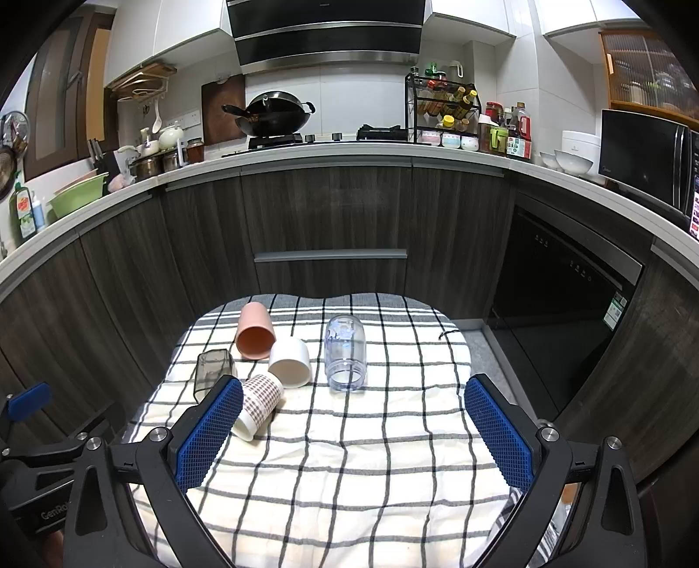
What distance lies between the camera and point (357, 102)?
111.4 cm

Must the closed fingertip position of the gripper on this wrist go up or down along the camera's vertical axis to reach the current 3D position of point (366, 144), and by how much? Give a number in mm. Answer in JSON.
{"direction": "up", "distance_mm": 527}

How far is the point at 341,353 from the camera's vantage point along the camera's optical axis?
1.292 ft

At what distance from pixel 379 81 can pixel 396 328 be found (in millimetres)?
1282

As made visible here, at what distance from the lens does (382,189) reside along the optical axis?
0.853 meters

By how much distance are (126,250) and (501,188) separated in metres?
1.348

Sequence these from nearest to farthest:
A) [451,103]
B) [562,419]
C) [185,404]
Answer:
[185,404], [562,419], [451,103]

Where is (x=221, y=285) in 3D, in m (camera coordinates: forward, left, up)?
(1.055, 0.567, 0.062)

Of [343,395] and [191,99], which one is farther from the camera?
[191,99]

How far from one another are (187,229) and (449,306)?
1.143 metres

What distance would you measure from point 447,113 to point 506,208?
58.9cm

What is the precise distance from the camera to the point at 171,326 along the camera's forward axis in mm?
951

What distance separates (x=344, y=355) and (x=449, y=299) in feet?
2.710

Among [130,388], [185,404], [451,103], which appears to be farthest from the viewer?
[451,103]

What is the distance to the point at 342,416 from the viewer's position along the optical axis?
36.9cm

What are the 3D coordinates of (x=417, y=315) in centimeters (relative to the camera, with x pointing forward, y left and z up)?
(56.3, -13.6, -3.2)

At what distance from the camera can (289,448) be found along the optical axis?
0.318 meters

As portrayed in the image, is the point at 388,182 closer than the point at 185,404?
No

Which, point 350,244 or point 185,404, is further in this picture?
point 350,244

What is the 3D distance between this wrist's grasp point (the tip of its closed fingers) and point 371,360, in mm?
340

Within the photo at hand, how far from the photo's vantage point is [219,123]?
1.103 meters

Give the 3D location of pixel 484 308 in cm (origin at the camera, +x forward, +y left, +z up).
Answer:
(111.7, -59.2, -3.8)

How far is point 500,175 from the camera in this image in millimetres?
796

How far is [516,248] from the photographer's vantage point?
84.8 centimetres

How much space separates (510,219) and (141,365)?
57.86 inches

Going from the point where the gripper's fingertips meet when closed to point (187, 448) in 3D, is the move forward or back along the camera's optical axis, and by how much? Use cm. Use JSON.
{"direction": "back", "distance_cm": 6.7}

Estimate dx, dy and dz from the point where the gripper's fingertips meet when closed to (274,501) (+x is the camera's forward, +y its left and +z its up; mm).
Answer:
(121, 98, -208)
